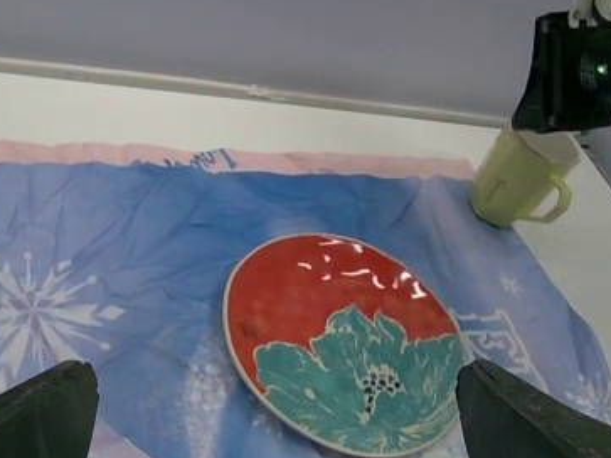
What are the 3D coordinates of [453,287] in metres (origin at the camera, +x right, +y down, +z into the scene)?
(0.145, 0.057, 0.643)

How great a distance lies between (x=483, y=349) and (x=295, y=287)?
0.614 feet

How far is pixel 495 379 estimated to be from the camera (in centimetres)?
12.6

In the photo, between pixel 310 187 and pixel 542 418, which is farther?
pixel 310 187

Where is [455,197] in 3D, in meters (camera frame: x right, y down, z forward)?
(0.168, -0.034, 0.747)

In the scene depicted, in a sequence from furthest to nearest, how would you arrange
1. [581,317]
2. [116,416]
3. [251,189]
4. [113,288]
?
[581,317] → [251,189] → [113,288] → [116,416]

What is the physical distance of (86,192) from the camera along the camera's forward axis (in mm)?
560

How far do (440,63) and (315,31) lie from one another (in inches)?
7.06

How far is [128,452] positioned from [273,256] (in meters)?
0.212

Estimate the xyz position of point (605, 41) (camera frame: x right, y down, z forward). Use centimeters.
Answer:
(23.1, -14.4, 52.3)

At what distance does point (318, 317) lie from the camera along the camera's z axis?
1.812 ft

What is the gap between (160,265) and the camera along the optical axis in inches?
20.99

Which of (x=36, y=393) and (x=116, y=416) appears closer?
(x=36, y=393)

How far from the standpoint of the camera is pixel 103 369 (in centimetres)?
45.2

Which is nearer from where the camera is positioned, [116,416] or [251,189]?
[116,416]

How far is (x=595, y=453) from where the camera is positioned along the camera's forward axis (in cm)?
8.6

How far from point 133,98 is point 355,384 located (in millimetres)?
368

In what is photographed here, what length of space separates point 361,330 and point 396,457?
116 mm

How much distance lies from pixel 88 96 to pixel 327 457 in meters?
0.416

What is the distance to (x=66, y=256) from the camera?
0.507 metres

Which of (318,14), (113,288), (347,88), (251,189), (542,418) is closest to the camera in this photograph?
(542,418)

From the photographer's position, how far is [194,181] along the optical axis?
617 millimetres

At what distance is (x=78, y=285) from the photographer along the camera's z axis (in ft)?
1.616
